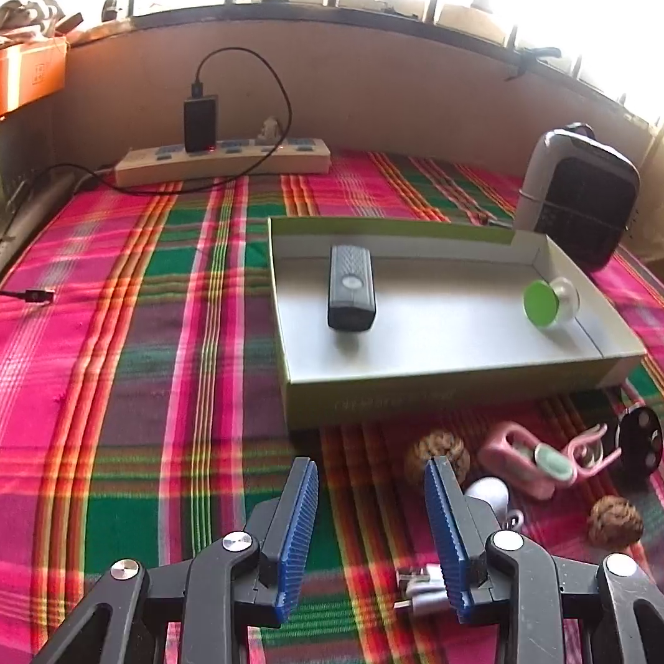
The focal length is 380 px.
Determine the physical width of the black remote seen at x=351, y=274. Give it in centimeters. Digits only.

2.6

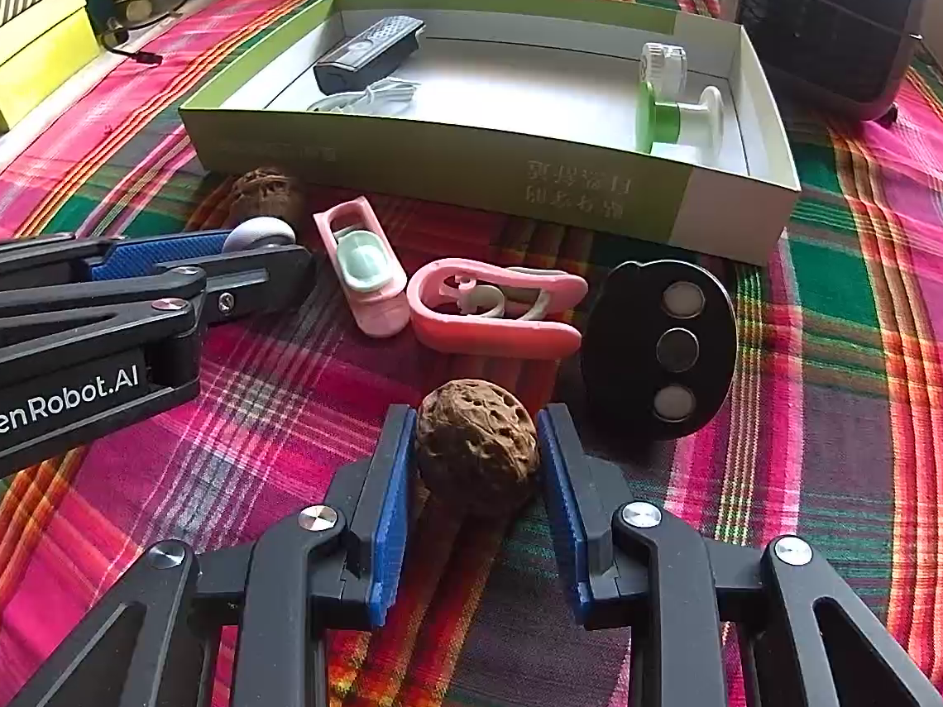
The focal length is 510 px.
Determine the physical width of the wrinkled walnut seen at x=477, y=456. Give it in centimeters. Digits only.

2.6

